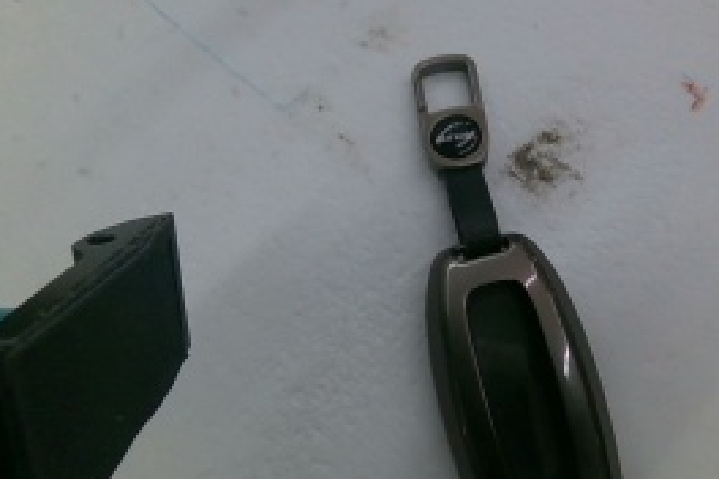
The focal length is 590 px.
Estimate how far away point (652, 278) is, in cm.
17.3
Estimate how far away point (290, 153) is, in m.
0.198
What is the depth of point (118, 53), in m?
0.219
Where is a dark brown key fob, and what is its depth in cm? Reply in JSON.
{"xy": [516, 374], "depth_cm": 15.4}
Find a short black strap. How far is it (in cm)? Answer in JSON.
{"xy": [472, 205], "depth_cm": 17.6}
